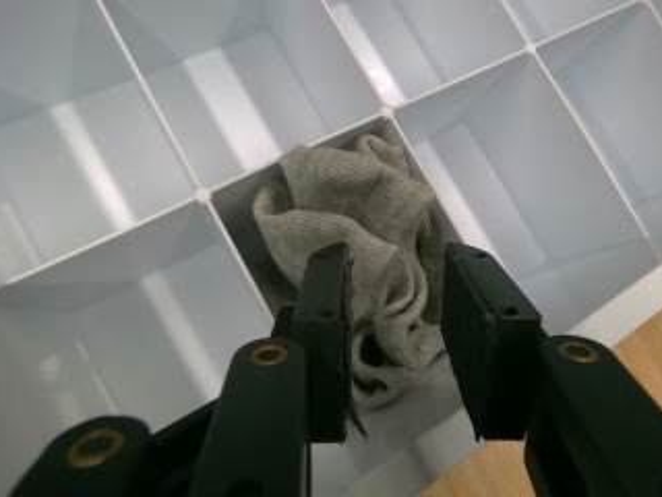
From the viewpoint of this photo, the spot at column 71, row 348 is 0.155 metres away.
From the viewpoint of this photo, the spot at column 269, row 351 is 0.068 metres away.
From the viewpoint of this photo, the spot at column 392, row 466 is 0.091 metres away.
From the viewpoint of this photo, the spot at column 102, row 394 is 0.160 metres away.
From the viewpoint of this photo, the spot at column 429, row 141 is 0.198 metres away.
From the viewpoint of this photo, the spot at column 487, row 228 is 0.194 metres away.
